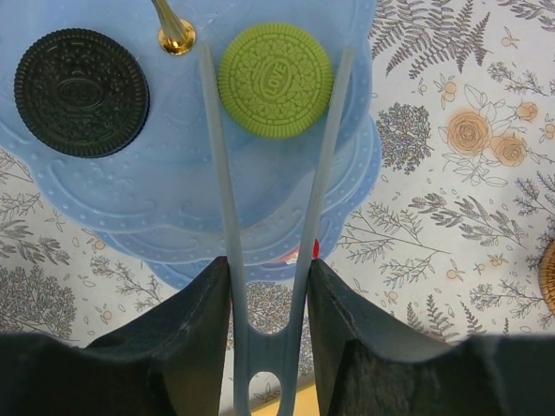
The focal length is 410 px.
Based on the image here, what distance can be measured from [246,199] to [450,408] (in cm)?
12.3

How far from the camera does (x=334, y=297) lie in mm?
99

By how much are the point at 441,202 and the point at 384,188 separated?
0.05 metres

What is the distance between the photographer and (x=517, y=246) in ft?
1.20

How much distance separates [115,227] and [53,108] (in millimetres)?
48

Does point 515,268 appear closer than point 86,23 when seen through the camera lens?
No

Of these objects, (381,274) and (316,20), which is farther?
(381,274)

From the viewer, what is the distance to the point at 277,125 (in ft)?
0.47

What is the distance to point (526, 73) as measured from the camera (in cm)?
36.9

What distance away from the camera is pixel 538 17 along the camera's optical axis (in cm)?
37.1

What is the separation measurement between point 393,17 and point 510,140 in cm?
15.3

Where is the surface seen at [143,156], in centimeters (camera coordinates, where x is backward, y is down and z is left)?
(-15.7, -2.0, 5.2)

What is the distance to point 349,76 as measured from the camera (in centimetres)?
14.9

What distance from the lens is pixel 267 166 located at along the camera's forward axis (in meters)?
0.16

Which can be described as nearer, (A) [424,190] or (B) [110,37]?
(B) [110,37]

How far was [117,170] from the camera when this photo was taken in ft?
0.51

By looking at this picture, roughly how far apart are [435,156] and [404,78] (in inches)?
2.96

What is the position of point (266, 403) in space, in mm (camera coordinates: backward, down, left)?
(-348, 170, 10)

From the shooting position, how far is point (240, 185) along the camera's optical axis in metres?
0.16

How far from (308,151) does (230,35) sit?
0.06 m

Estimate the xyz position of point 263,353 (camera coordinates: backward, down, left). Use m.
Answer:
(-0.139, 0.051, 0.005)
